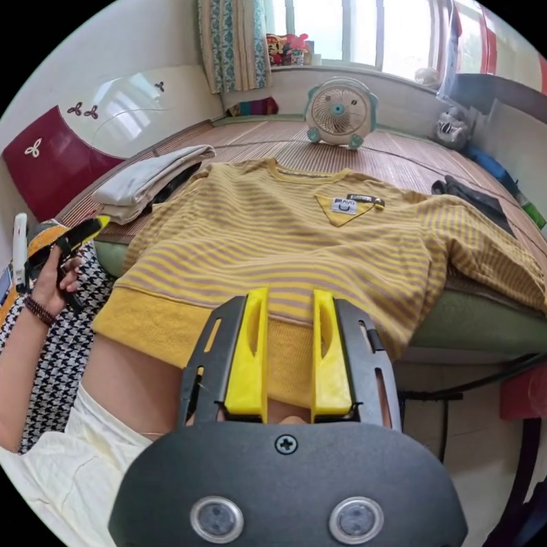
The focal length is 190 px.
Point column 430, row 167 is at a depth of 0.603 m.
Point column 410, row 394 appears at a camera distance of 0.525 m.
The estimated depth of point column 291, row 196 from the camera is 0.456 m.
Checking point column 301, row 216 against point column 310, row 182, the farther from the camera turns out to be point column 310, row 182.
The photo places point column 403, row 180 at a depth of 0.498 m.
